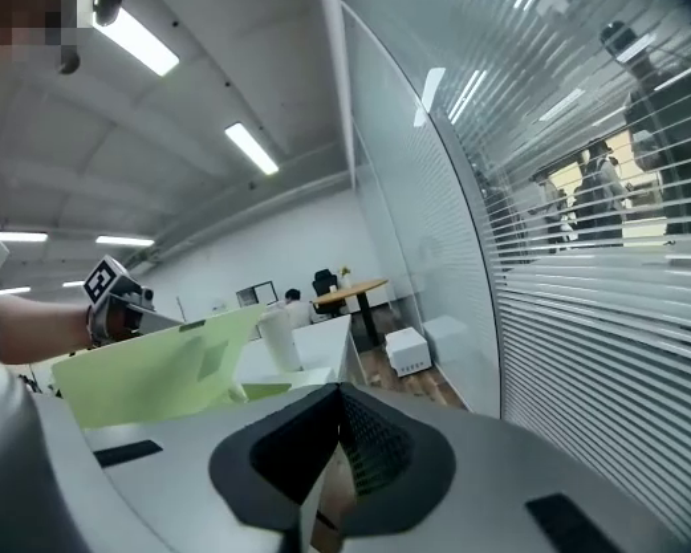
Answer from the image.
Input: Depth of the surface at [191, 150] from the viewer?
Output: 252 centimetres.
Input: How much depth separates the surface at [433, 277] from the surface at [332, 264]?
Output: 288 centimetres.
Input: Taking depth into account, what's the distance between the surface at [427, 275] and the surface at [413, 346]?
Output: 64 centimetres.
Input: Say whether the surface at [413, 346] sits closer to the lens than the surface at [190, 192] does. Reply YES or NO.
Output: YES.
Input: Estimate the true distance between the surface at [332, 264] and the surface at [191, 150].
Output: 329 centimetres.
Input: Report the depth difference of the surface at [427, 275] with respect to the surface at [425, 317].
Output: -32 centimetres.
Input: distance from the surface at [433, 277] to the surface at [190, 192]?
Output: 478 centimetres.
